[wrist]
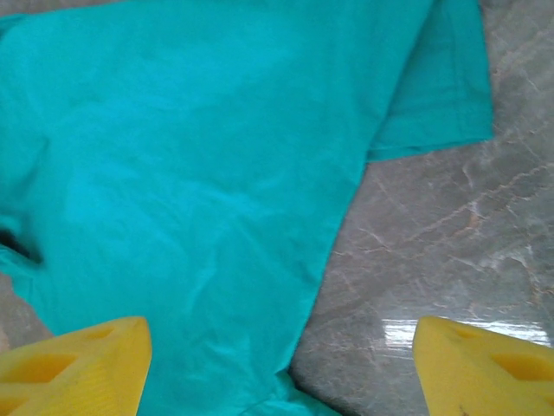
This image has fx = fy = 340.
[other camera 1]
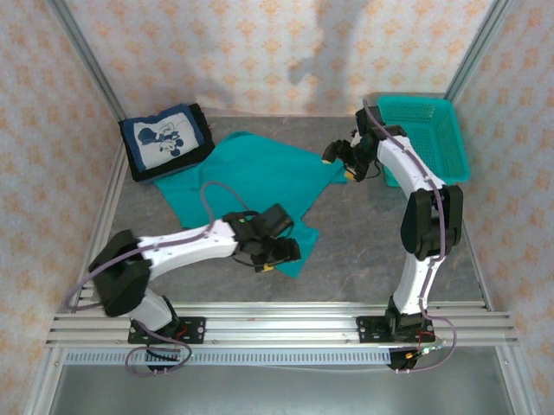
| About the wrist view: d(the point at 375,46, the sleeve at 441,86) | 4 cm |
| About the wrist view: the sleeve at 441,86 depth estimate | 16 cm |
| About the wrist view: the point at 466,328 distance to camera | 8 cm |
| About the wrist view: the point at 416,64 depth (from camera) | 17 cm |
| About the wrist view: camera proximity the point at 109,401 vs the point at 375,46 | the point at 109,401 |
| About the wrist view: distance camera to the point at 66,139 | 33 cm |
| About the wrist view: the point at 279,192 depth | 22 cm |
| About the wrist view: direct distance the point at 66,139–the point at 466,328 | 37 cm |
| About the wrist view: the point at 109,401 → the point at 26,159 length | 39 cm |
